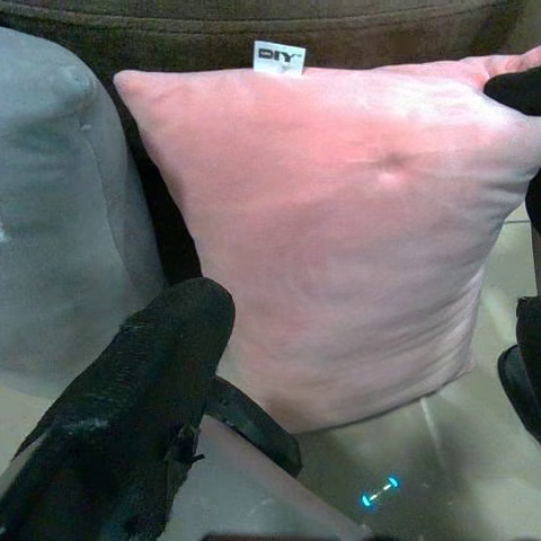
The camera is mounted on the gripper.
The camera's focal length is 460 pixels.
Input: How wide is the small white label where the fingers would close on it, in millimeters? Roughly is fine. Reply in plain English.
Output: Probably around 17 mm.
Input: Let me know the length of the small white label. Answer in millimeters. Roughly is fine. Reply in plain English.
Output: Around 31 mm long.
